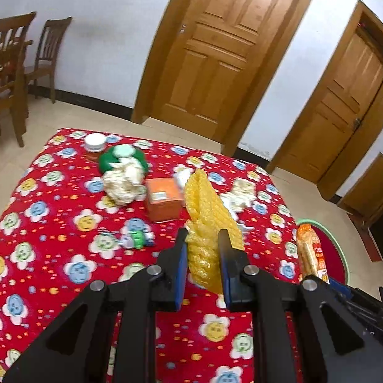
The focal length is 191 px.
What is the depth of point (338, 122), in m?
1.585
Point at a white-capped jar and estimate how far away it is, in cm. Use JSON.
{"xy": [94, 144], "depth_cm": 28.9}
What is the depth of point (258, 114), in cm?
143.9
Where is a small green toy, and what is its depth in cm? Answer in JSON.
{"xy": [134, 239], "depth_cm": 22.4}
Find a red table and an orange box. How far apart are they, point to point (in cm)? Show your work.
Red table: at (47, 234), depth ≈ 18.1 cm
Orange box: at (164, 202), depth ≈ 24.6 cm
Gap across the image ≈ 16.2 cm
Depth gap = 24.6 − 18.1 = 6.5 cm
Distance = √(gap across the image² + depth gap²) = √(16.2² + 6.5²) = 17.5 cm
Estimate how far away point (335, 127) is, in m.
1.629
